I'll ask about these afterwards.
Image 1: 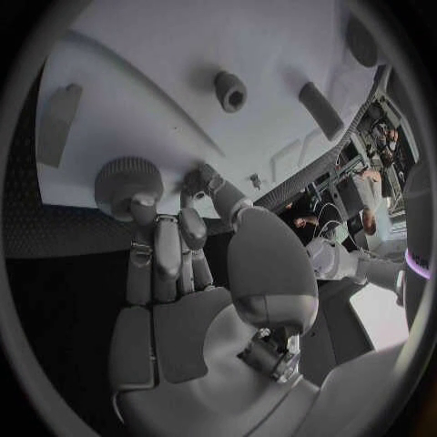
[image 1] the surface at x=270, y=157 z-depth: 15.9 centimetres
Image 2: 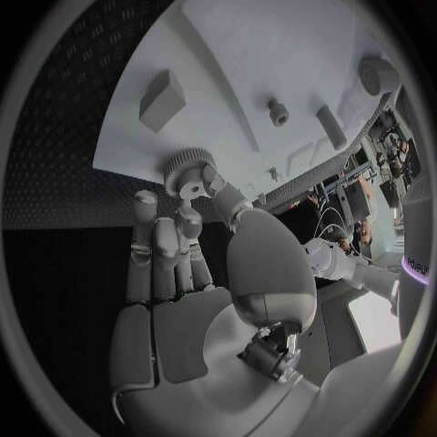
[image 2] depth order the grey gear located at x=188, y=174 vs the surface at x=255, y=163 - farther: the surface at x=255, y=163
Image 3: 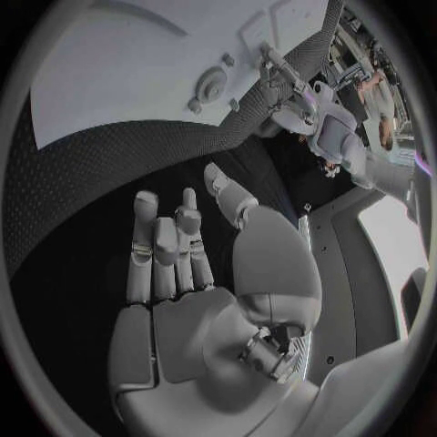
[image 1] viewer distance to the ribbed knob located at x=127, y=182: 7.4 centimetres
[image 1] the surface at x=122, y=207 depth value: 7.9 centimetres
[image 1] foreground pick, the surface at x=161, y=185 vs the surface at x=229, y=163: the surface at x=161, y=185
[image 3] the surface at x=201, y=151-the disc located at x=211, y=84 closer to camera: the disc located at x=211, y=84
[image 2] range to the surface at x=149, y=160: 10.1 centimetres
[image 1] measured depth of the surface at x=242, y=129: 8.2 centimetres
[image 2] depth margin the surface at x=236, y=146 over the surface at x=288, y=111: 4.7 centimetres
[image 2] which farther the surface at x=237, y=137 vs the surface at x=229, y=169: the surface at x=229, y=169
